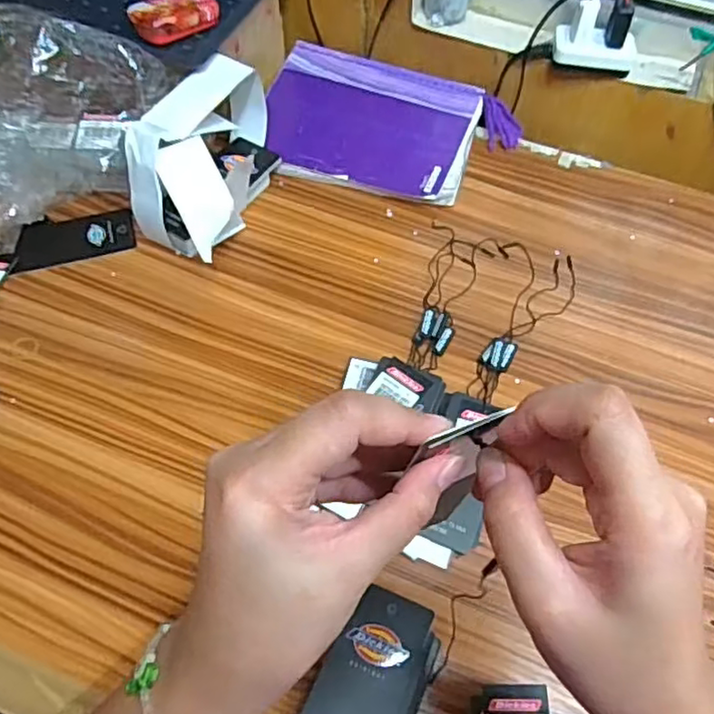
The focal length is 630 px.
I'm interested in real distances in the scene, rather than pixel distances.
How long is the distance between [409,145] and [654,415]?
0.33 metres

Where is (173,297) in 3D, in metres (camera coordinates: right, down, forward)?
(-0.149, -0.048, 0.529)

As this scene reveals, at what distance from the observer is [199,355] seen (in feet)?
1.63

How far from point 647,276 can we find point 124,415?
44.5cm

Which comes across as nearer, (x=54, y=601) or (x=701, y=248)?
(x=54, y=601)

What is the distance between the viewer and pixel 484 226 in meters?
0.57

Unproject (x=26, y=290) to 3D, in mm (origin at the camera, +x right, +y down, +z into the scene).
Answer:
(-271, -53, 537)

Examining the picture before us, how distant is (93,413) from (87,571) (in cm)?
11.7

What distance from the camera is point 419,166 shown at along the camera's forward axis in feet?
1.94

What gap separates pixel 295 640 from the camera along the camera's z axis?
0.20 meters

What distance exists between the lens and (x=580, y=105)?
1.982 ft

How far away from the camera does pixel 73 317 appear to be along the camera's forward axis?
1.711 feet

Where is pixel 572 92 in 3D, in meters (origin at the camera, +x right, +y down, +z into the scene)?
(0.205, -0.249, 0.596)

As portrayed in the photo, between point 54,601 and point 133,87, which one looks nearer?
point 54,601

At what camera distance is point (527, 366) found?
1.602 ft

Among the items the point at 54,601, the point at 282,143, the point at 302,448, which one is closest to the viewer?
the point at 302,448

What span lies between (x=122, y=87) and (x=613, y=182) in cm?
43.8

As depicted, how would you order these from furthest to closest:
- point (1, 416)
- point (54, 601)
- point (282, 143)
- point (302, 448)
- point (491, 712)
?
point (282, 143), point (1, 416), point (54, 601), point (491, 712), point (302, 448)

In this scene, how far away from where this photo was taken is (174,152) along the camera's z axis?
19.40 inches

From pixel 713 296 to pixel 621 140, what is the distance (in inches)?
7.33

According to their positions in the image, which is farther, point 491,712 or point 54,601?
point 54,601

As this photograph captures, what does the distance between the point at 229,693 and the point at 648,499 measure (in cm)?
14.5

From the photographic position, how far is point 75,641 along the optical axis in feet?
1.27
